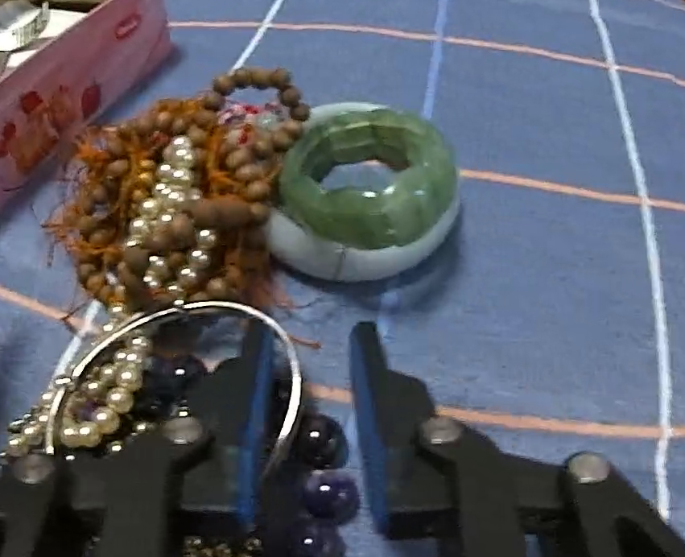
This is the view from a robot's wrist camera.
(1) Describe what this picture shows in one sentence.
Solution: A black gripper with blue-lined jaws reaches over a blue cloth with white and orange lines, where beaded strands, pearl-like beads, a thin silver-coloured hoop and green and pale bangles lie near a pink box.
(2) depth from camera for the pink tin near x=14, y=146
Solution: approx. 6.4 inches
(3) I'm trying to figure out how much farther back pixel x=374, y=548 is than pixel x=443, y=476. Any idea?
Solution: approx. 1.4 inches
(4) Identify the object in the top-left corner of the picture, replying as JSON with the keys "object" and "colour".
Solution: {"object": "box", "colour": "pink"}
